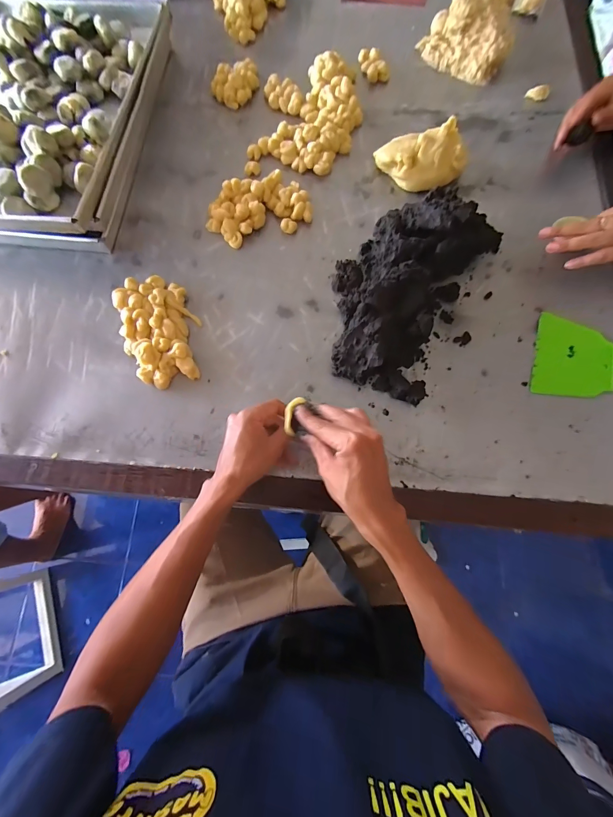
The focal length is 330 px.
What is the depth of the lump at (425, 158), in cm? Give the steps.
Edge pixels: (379, 170), (461, 138)
True size ≈ 14.2 cm
Size in pixels = sqrt((461 - 379)^2 + (170 - 138)^2) = 88 px
Distance = focal length * true size / size in pixels = 330 * 14.2 / 88 = 53.2 cm
